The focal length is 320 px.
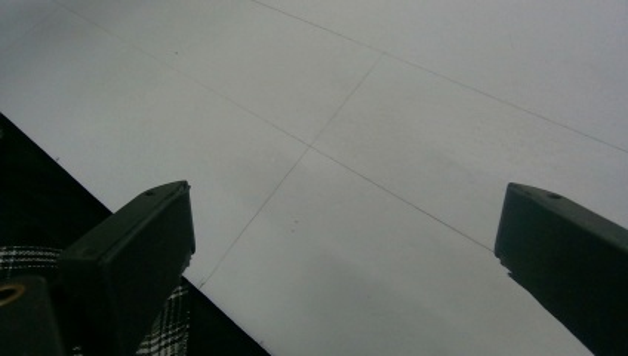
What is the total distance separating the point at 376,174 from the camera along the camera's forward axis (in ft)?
0.652

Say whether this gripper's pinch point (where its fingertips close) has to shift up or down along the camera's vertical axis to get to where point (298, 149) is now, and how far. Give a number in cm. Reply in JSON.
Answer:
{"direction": "up", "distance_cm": 2.5}

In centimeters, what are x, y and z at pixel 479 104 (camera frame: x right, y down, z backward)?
(10.8, -4.8, -20.9)

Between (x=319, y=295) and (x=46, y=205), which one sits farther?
(x=46, y=205)

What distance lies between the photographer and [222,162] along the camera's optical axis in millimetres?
217

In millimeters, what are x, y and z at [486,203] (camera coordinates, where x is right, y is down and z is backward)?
(99, 15, -183)

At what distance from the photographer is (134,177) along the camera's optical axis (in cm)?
22.1

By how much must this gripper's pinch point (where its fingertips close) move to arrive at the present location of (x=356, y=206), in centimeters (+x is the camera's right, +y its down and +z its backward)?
(1.7, 1.1, -8.0)

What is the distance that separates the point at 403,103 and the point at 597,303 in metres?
0.170

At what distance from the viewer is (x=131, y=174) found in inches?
8.76

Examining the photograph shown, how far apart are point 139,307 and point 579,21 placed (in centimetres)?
30.6

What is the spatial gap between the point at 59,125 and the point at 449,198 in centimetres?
28.9

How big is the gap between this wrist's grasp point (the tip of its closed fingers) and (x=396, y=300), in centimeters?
8.8

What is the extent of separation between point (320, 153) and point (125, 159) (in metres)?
0.140

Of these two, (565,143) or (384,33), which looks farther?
(384,33)

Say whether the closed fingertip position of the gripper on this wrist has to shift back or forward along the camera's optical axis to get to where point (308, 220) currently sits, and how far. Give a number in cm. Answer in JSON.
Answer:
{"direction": "forward", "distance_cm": 8.1}

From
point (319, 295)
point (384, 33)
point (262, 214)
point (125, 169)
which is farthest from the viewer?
point (384, 33)

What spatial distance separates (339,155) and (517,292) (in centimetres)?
12.2

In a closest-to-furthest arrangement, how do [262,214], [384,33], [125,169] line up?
[262,214], [125,169], [384,33]

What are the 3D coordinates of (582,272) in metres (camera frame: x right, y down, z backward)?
(0.058, 0.020, -0.068)

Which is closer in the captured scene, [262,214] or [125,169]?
[262,214]

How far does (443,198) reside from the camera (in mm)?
187

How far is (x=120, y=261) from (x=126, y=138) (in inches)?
8.15

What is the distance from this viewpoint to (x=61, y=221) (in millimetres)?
220

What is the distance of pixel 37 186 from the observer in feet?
0.762

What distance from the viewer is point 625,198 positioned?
0.570 ft

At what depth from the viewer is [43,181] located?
0.764ft
